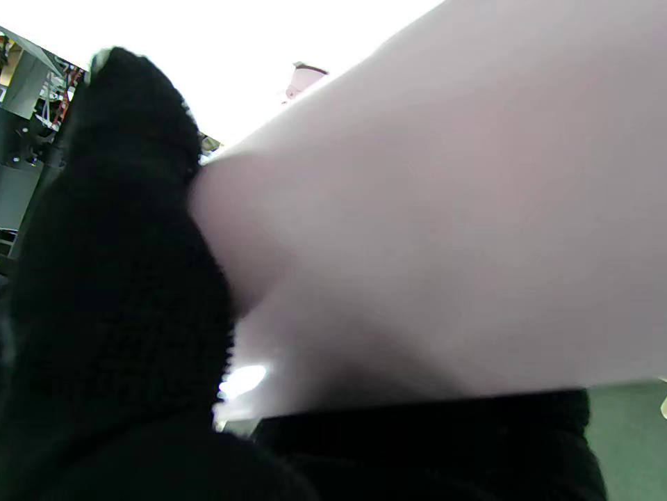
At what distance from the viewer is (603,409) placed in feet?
1.516

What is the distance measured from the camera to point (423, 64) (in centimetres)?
5.6

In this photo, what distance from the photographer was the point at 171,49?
44.7 centimetres

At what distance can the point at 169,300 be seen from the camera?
0.055 metres

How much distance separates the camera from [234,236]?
0.229 ft

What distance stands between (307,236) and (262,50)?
0.337 m

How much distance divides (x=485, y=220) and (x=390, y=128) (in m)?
0.020

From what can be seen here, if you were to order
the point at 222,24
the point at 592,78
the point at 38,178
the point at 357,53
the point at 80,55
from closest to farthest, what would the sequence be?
the point at 592,78, the point at 357,53, the point at 222,24, the point at 80,55, the point at 38,178

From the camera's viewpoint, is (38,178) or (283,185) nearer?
(283,185)

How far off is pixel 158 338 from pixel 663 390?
1.938 ft

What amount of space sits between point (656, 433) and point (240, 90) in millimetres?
656

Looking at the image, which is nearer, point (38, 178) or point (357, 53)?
point (357, 53)

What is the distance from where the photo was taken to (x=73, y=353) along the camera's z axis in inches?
1.91

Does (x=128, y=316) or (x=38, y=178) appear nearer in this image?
(x=128, y=316)

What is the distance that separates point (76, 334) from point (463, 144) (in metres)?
0.058

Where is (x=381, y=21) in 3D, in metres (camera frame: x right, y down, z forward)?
(0.030, -0.139, 0.235)

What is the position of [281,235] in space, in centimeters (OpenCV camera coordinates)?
(-0.9, -0.3, 6.7)

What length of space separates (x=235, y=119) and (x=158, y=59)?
0.498 ft

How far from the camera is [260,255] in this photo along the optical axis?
0.070 metres

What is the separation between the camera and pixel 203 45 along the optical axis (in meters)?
0.397

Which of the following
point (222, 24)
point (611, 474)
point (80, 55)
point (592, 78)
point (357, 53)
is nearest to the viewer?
point (592, 78)

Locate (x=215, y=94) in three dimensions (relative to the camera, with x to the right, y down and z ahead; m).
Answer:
(-0.164, -0.216, 0.550)

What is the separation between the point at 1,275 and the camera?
0.730 feet
